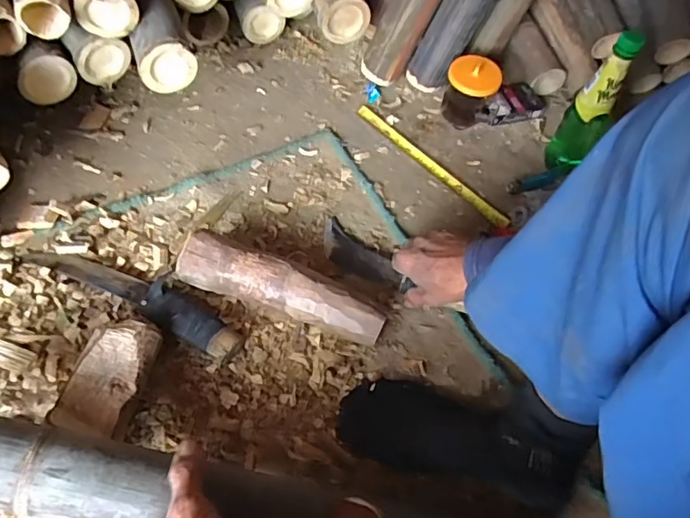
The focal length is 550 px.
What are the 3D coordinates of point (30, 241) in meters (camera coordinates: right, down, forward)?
(-0.392, -0.022, 0.687)

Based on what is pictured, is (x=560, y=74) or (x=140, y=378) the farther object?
(x=560, y=74)

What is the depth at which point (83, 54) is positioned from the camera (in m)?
0.71

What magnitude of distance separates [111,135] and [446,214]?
497 millimetres

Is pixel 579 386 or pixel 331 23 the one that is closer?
pixel 579 386

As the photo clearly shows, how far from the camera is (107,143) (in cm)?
79.4

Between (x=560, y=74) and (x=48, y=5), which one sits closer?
(x=48, y=5)

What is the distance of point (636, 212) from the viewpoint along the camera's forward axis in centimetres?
30.1

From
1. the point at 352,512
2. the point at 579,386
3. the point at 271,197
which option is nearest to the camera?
the point at 579,386

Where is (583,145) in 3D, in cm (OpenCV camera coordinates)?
(34.8, -16.5, 80.4)

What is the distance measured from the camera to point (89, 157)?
2.549 ft

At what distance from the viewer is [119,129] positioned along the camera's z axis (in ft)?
2.65

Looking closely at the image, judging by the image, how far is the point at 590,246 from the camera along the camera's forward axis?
34.7 centimetres

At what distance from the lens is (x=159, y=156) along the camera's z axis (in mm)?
792

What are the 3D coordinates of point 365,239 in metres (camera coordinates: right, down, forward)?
(0.028, -0.026, 0.746)

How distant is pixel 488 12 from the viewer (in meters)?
0.82

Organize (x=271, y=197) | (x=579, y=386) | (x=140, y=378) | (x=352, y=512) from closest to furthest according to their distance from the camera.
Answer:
(x=579, y=386)
(x=352, y=512)
(x=140, y=378)
(x=271, y=197)

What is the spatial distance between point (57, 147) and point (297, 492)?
0.59 metres

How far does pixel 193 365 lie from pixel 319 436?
0.538ft

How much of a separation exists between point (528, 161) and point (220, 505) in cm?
64.5

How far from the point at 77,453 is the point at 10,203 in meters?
0.41

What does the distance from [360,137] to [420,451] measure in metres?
0.47

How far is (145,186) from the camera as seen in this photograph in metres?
0.76
